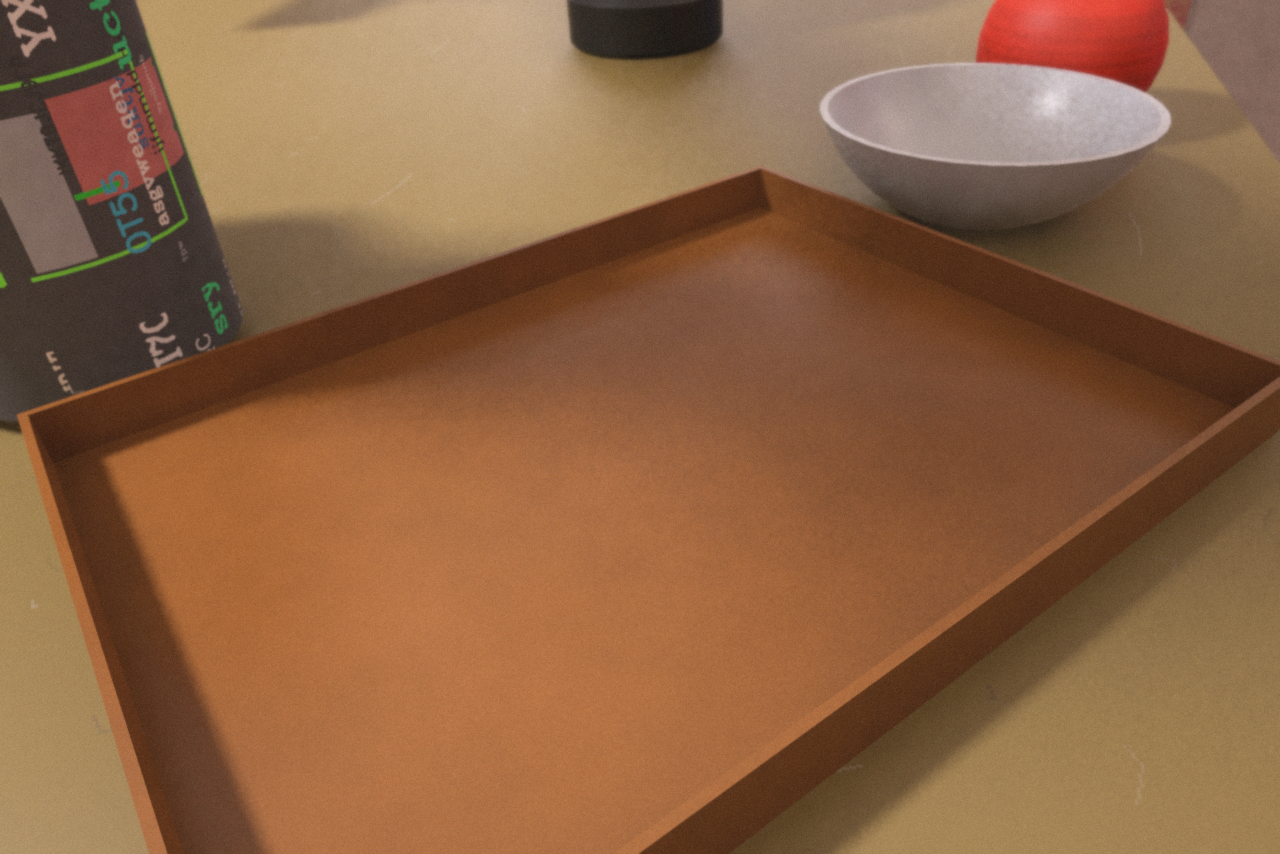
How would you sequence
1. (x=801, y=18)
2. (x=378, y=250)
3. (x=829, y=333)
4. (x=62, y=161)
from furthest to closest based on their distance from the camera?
1. (x=801, y=18)
2. (x=378, y=250)
3. (x=829, y=333)
4. (x=62, y=161)

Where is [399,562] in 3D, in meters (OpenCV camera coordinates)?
(-0.056, 0.031, 0.215)

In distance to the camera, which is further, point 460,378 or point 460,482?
point 460,378

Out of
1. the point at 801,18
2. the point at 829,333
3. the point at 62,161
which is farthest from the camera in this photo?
the point at 801,18

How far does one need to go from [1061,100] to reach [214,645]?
0.373 m

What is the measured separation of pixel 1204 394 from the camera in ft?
0.824

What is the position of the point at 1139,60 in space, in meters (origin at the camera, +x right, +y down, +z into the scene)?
(0.209, -0.153, 0.386)

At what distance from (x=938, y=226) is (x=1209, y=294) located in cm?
9.5

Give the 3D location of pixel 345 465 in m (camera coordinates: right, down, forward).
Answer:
(-0.079, 0.010, 0.246)

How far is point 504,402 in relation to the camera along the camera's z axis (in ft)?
0.876

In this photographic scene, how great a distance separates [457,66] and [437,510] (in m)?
0.445

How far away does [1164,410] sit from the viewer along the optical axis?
0.808 feet

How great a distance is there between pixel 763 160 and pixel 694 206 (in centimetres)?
9.0

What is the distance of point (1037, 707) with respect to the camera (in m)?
0.177

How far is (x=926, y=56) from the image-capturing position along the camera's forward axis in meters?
0.550

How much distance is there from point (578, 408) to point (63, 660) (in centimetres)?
13.6

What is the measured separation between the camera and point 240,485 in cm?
24.2

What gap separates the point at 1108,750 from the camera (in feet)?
0.553

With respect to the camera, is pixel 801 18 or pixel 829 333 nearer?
pixel 829 333

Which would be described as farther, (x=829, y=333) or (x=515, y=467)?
(x=829, y=333)

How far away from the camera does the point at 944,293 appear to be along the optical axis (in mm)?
305

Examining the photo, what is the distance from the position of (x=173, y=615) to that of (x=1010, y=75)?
376 millimetres

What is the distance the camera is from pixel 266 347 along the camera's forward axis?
0.276 metres
